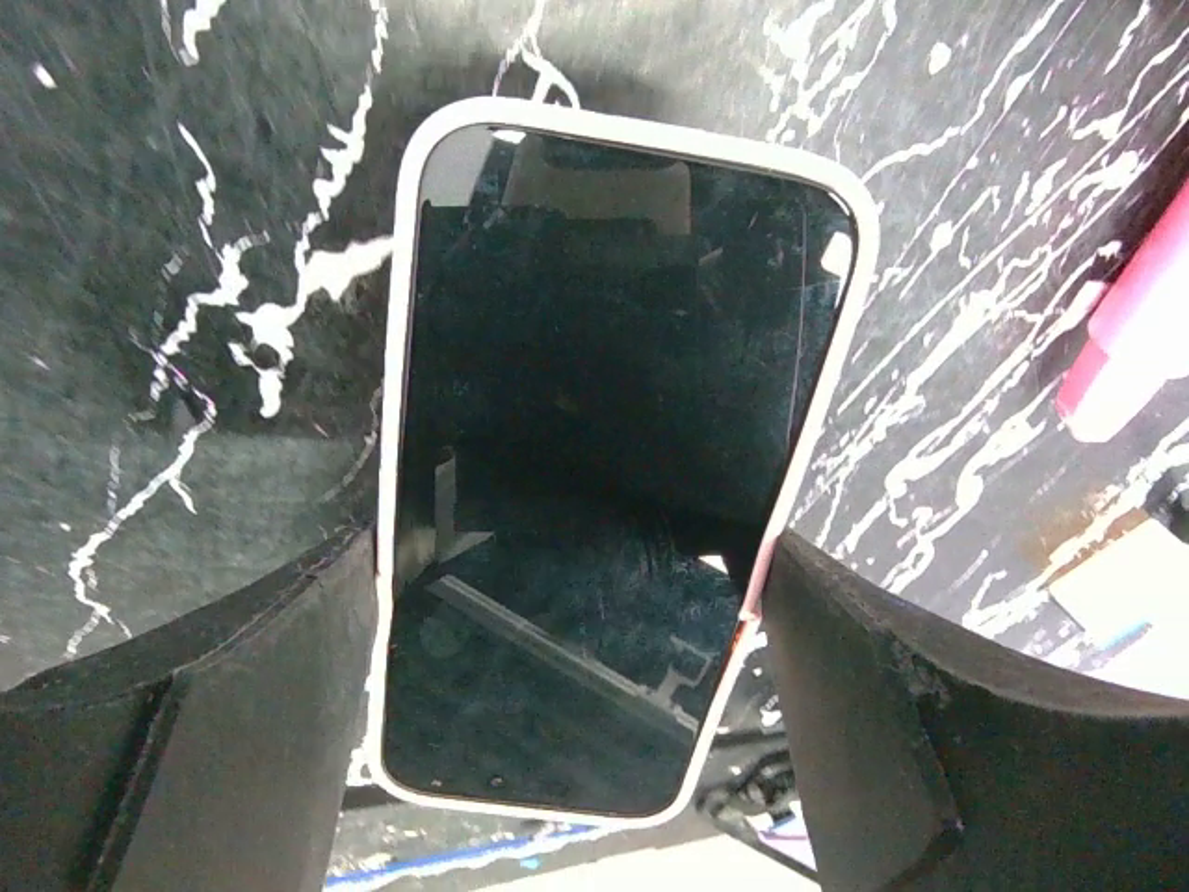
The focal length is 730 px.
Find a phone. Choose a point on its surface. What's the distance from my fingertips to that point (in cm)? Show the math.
Where the fingertips would meet: pixel (571, 541), depth: about 14.9 cm
Phone: pixel (625, 307), depth: about 11.5 cm
Ahead = object depth - fingertip depth = 11.5 - 14.9 = -3.4 cm
Right of the fingertips: about 0.9 cm
Down from the fingertips: about -4.1 cm
Distance = sqrt(ahead^2 + right^2 + down^2) = sqrt((-3.4)^2 + 0.9^2 + (-4.1)^2) = 5.4 cm
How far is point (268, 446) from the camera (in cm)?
16.0
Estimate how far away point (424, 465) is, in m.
0.13
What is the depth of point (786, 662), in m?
0.12
